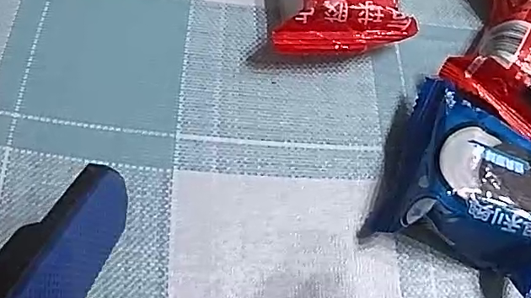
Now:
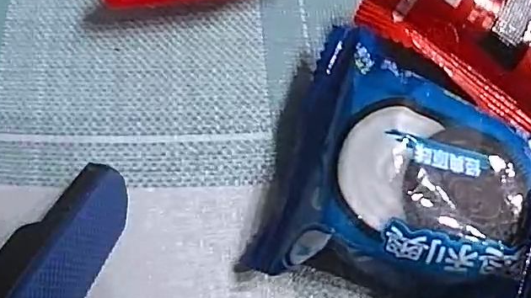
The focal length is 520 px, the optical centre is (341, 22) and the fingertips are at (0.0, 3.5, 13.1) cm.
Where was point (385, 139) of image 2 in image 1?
[468, 145]
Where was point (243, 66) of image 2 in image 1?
[362, 102]
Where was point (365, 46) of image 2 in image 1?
[450, 91]
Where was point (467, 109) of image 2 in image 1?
[514, 134]
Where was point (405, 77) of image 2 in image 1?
[476, 111]
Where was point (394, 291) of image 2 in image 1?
[462, 257]
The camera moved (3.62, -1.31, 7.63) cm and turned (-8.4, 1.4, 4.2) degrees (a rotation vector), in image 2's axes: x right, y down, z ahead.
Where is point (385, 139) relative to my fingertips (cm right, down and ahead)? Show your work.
Same point in image 1: (468, 145)
Lens distortion: small
Corrected for the turn = (468, 145) rotated by (8.4, -1.4, -4.2) degrees = (458, 57)
Shift in y = 57 - 139 = -82 px
Pixels from centre = 57 - 22 = 35 px
Depth = (focal length * move down - pixels from centre * move ahead) / shift = (520 * (-1.31) - 35 * 7.63) / (-82) = (-681.2 - 267.05) / (-82) = -948.25 / (-82) = 11.6 cm
Right of the camera = (x - centre x) * depth / focal length = (385 - 341) * 11.6 / 520 = 1.0 cm
Down from the camera = (y - centre y) * depth / focal length = (139 - 22) * 11.6 / 520 = 2.6 cm
From the fingertips = (right, down, depth) - fingertips = (1.0, 2.6, 11.6) - (0.0, 3.5, 13.1) = (1.0, -0.9, -1.5) cm
Between the fingers? maybe
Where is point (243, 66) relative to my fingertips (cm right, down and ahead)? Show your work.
Same point in image 1: (362, 102)
Lens distortion: small
Corrected for the turn = (362, 102) rotated by (8.4, -1.4, -4.2) degrees = (352, 24)
Shift in x = 352 - 243 = 109 px
Pixels from centre = 352 - 341 = 11 px
Depth = (focal length * move right - pixels from centre * move ahead) / shift = (520 * 3.62 - 11 * 7.63) / 109 = (1882.4 - 83.93) / 109 = 1798.47 / 109 = 16.5 cm
Right of the camera = (x - centre x) * depth / focal length = (243 - 341) * 16.5 / 520 = -3.1 cm
Down from the camera = (y - centre y) * depth / focal length = (66 - 22) * 16.5 / 520 = 1.4 cm
From the fingertips = (right, down, depth) - fingertips = (-3.1, 1.4, 16.5) - (0.0, 3.5, 13.1) = (-3.1, -2.1, 3.4) cm
Between the fingers? no
